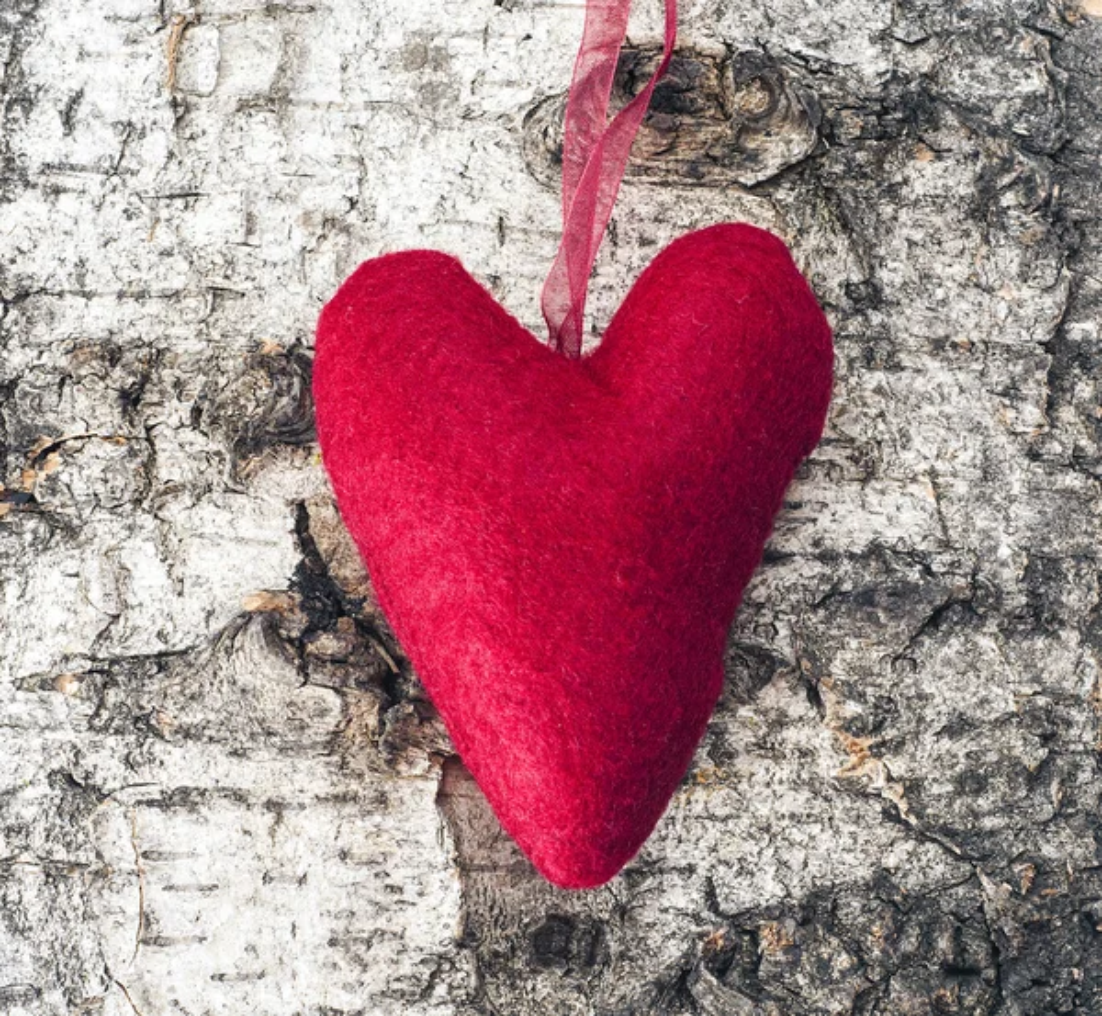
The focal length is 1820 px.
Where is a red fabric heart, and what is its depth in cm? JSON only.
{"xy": [573, 513], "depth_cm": 28.8}
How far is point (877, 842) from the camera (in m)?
0.336
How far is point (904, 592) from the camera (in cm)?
33.4
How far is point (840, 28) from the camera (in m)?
0.336
